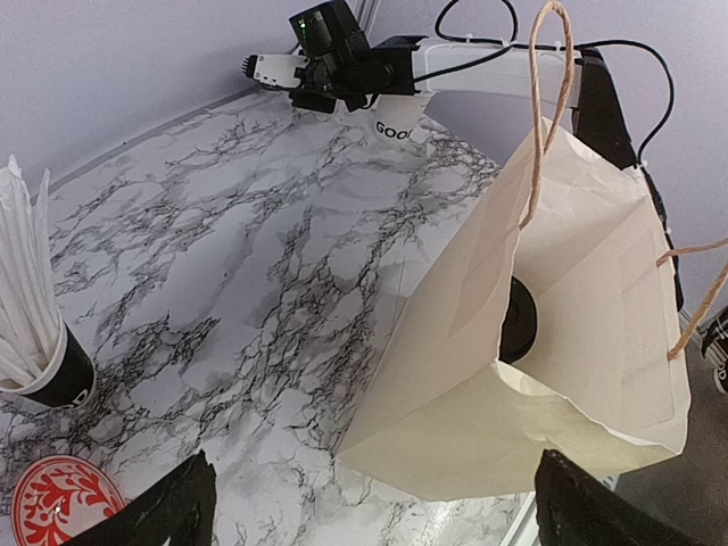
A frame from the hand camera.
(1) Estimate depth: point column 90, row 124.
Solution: approx. 42.0 centimetres
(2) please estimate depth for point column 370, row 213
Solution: approx. 51.9 centimetres
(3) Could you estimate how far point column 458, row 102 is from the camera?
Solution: approx. 71.6 centimetres
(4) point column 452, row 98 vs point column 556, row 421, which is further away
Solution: point column 452, row 98
